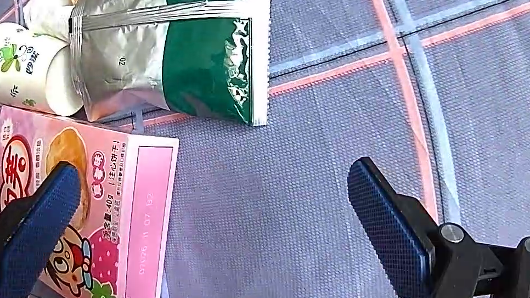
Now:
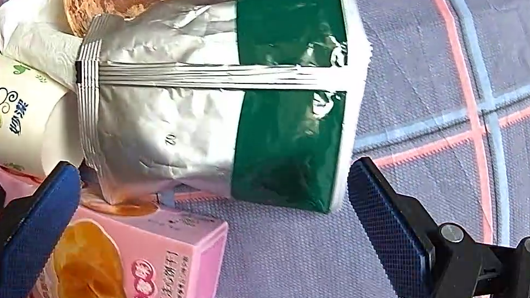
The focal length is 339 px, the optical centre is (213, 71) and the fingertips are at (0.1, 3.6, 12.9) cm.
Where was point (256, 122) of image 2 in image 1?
[177, 44]
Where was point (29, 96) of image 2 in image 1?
[40, 48]
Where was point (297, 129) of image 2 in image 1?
[208, 48]
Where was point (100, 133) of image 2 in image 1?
[81, 65]
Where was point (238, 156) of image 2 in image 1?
[165, 69]
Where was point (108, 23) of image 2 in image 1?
out of view
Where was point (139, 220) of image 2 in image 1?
[103, 126]
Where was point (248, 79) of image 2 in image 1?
[172, 14]
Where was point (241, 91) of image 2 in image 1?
[167, 23]
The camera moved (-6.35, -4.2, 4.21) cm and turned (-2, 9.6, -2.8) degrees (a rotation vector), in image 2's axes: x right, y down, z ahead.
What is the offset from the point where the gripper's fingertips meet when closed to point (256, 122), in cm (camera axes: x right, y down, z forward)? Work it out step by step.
In image 1: (177, 44)
Lens distortion: small
Without the rotation = (177, 44) rotated by (2, -9.6, 2.8) degrees = (119, 28)
Parallax in x = 119 - 256 = -137 px
Pixels from centre = 119 - 213 = -94 px
Depth = (focal length * move right - pixels from centre * move ahead) / parallax = (339 * (-6.35) - (-94) * 4.21) / (-137) = (-2152.65 - (-395.74)) / (-137) = -1756.91 / (-137) = 12.8 cm
Right of the camera = (x - centre x) * depth / focal length = (256 - 213) * 12.8 / 339 = 1.6 cm
Down from the camera = (y - centre y) * depth / focal length = (122 - 71) * 12.8 / 339 = 1.9 cm
From the fingertips = (right, down, depth) - fingertips = (1.6, 1.9, 12.8) - (0.1, 3.6, 12.9) = (1.5, -1.7, -0.1) cm
If I closed now, would that point be between the fingertips? maybe
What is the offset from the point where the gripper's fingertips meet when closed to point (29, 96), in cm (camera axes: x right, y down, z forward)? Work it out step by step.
In image 1: (40, 48)
Lens distortion: too large to triangulate
Estimated depth: about 14.9 cm
Right of the camera: about -9.0 cm
Down from the camera: about 1.3 cm
From the fingertips = (right, down, depth) - fingertips = (-9.0, 1.3, 14.9) - (0.1, 3.6, 12.9) = (-9.1, -2.3, 2.0) cm
If I closed now, would that point be between the fingertips? no
